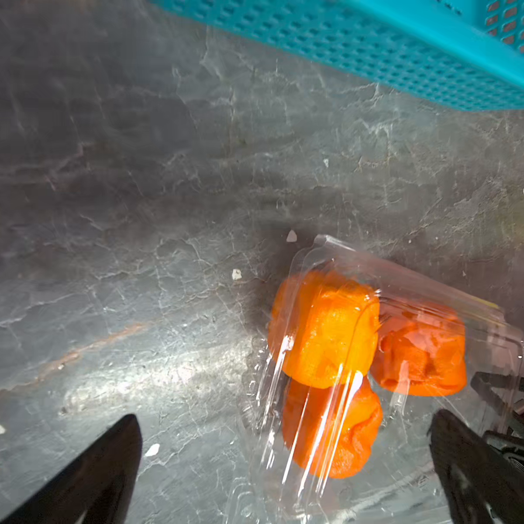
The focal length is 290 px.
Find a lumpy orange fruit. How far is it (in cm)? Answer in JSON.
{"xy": [329, 432], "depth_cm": 18.3}
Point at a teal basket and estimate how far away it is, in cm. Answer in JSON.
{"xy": [474, 55], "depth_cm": 13.6}
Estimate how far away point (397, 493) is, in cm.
30.5
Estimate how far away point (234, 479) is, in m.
0.215
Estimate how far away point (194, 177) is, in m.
0.180
